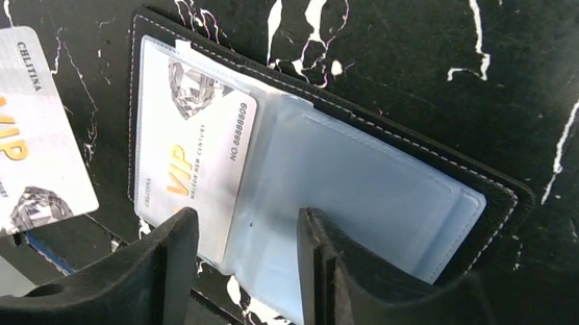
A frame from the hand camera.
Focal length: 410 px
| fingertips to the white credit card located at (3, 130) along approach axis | 23 mm |
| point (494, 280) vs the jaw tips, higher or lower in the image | lower |
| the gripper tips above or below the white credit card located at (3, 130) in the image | below |
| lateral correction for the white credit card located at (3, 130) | left |
